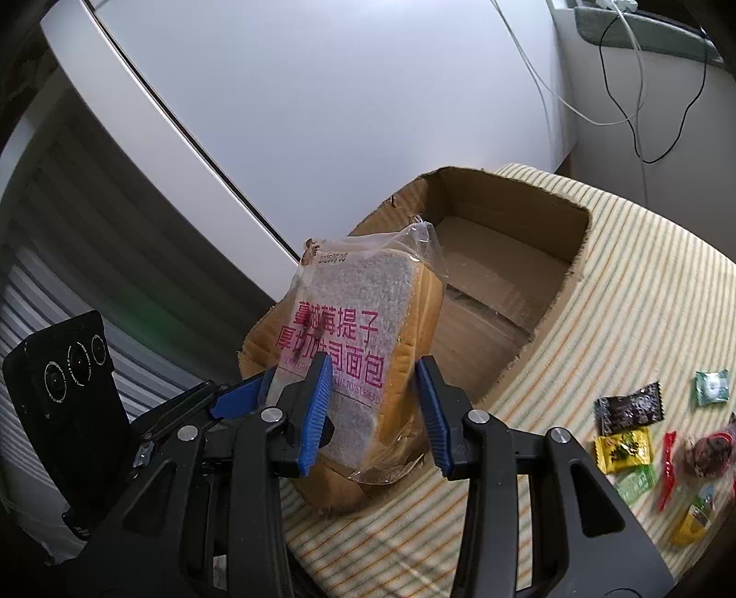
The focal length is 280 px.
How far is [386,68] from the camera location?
198mm

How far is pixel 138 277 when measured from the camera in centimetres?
26.9

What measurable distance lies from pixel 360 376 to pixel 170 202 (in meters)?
0.173

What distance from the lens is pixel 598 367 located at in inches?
5.60

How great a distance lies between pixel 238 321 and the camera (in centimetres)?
37.5

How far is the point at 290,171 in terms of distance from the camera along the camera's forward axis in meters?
0.204

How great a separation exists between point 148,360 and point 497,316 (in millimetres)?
452

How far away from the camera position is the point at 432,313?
112 mm

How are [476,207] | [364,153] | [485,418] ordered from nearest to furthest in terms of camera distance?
[485,418] < [364,153] < [476,207]

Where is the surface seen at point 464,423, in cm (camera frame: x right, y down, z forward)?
(2.8, 3.9, 7.3)

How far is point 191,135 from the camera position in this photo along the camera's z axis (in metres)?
0.148

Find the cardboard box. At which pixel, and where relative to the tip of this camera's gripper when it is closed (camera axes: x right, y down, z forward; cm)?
(502,295), offset (10.5, -3.3, 8.0)

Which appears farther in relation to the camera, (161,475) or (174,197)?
(174,197)

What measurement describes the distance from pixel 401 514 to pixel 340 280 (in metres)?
0.160

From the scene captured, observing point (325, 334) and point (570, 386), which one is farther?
point (570, 386)

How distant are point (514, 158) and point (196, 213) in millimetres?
410

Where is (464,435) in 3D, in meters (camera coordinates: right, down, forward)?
(0.027, 0.042, 0.070)

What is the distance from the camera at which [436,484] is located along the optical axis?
0.151 metres
